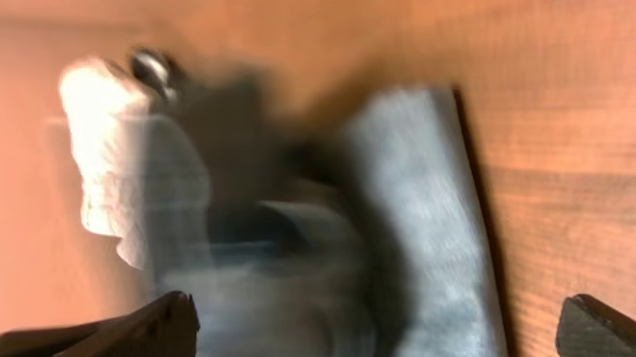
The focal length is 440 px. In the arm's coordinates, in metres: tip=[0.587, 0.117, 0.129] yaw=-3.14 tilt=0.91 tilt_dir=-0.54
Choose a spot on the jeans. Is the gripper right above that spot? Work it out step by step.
Jeans: at (420, 252)
Spot straight below the gripper: (607, 238)
Error right in the picture ~ -0.097 m
Error up in the picture ~ -0.021 m
Picture right, in the arm's axes = (cos(yaw), sin(yaw)) = (cos(-3.14), sin(-3.14)) = (-1.000, -0.002)
Picture up, in the arm's axes = (-sin(yaw), cos(yaw)) = (0.002, -1.000)
Move = error right * picture right + error up * picture up = -0.097 * (-1.000, -0.002) + (-0.021) * (0.002, -1.000) = (0.097, 0.021) m
Target = tip + move = (0.587, 0.117) + (0.097, 0.021) = (0.684, 0.138) m
Distance to move = sqrt(0.097**2 + 0.021**2) = 0.099 m
Lined up (within 0.02 m)? 0.099 >= 0.02, so no
